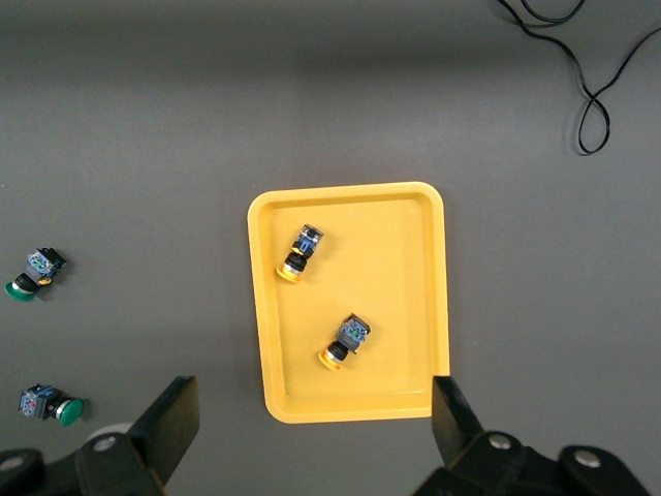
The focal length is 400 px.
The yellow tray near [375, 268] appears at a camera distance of 0.578 m.
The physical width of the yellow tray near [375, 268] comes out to 0.267 m.
